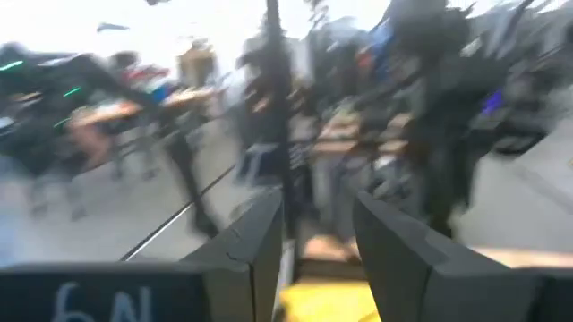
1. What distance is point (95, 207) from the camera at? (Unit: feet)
Roughly 11.5 feet
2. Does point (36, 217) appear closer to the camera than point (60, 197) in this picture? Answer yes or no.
Yes
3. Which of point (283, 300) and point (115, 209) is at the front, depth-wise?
Point (283, 300)
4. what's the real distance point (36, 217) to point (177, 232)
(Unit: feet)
Roughly 6.2 feet
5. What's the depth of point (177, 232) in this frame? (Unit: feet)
Roughly 9.5 feet
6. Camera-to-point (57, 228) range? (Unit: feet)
Roughly 10.1 feet
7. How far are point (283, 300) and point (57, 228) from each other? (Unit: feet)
Roughly 11.2 feet
